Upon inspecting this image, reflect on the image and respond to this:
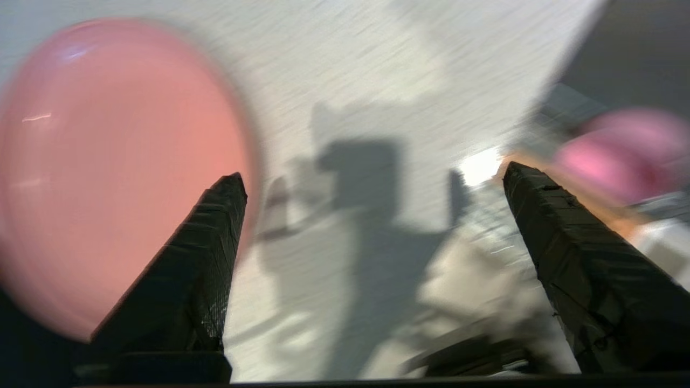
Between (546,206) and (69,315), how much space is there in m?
0.33

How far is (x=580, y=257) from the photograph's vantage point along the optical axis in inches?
3.17

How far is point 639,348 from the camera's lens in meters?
0.06

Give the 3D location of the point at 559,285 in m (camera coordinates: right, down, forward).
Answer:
(0.055, 0.022, 0.089)

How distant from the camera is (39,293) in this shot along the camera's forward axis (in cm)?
26.4

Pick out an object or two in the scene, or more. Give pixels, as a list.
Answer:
- table (377,64)
- pink plate (118,173)

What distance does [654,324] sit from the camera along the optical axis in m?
0.06

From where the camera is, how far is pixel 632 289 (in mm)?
70

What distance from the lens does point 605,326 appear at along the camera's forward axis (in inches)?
2.85

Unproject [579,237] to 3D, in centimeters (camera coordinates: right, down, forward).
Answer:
(5.7, 1.0, 8.5)

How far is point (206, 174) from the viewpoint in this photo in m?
0.24

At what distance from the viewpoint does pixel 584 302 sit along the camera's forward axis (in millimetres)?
80
